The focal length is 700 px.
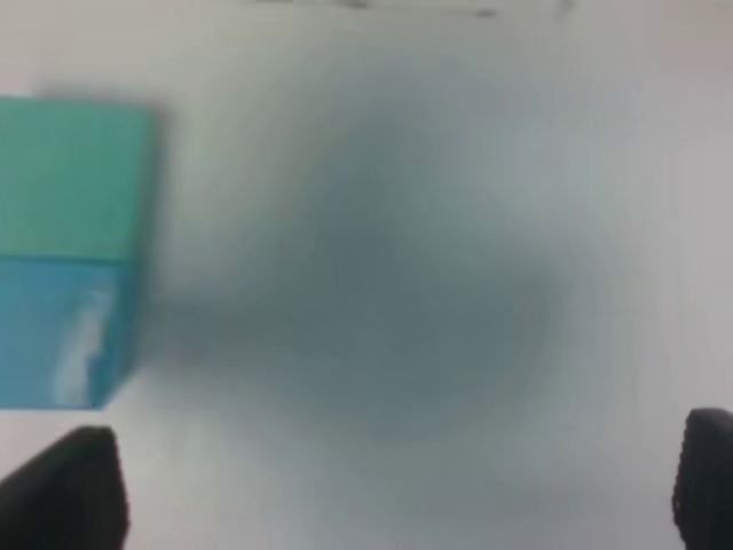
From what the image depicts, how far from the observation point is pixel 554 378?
252mm

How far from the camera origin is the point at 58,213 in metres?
0.202

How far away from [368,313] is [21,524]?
0.512ft

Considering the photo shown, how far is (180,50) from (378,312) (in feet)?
0.347

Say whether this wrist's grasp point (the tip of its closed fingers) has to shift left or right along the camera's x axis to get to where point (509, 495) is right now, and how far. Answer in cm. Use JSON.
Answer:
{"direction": "right", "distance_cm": 4.8}

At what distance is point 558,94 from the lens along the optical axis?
0.812 ft

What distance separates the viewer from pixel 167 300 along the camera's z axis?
0.227m

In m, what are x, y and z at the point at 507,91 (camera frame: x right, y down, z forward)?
(0.048, -0.064, 0.244)

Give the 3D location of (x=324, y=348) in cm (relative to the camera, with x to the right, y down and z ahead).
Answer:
(-1.5, 2.5, 23.5)

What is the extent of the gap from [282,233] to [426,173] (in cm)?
5.4

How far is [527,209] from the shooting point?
0.247 m

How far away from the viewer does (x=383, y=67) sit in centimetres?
23.5

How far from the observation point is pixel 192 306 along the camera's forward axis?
0.749 ft

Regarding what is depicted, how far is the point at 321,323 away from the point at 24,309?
8.9 centimetres

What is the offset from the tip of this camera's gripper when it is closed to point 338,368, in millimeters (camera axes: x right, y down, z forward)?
(-13, 1, 116)

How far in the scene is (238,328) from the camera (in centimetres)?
23.0

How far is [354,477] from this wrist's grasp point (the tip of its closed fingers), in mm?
125

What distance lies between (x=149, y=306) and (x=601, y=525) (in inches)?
7.07

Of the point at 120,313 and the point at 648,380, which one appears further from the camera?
the point at 648,380

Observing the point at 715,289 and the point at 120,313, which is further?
the point at 715,289

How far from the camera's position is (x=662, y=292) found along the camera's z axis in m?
0.259

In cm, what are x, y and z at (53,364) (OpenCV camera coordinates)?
(-8.7, 2.4, 19.4)

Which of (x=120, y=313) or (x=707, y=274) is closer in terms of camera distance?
(x=120, y=313)

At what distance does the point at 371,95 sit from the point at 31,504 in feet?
0.574

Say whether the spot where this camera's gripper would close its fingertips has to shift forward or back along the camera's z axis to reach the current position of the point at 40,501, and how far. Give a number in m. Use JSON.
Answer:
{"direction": "back", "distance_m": 0.027}
